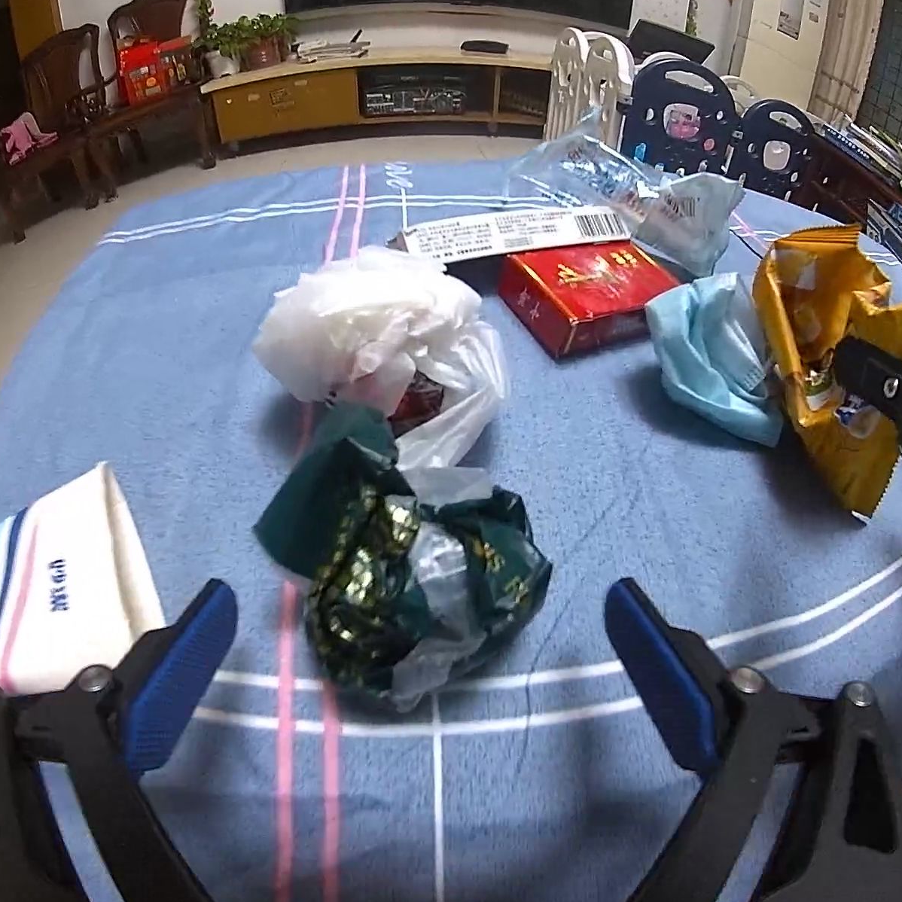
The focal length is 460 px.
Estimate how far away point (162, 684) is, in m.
0.070
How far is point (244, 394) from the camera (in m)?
0.187
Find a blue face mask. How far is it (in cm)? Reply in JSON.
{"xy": [711, 345], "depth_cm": 16.3}
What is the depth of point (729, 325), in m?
0.161
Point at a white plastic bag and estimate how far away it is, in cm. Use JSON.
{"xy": [376, 318], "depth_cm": 13.5}
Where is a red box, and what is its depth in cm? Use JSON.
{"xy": [581, 298], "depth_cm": 19.1}
